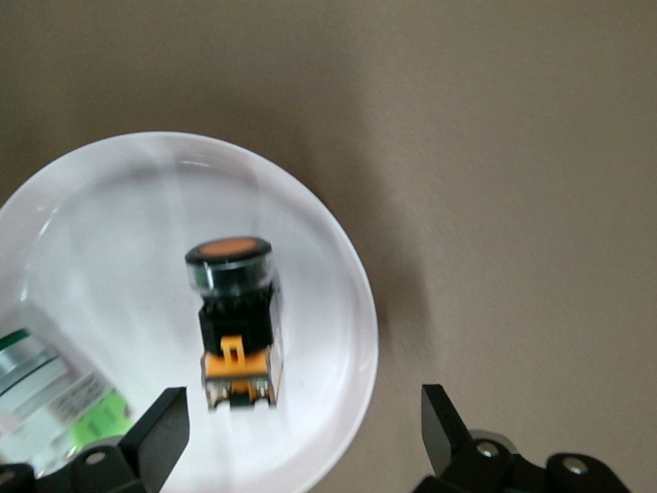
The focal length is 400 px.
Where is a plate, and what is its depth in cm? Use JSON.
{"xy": [101, 228], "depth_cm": 18.6}
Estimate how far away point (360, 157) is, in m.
0.185
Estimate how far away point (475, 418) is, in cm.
20.2
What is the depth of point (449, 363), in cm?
19.8
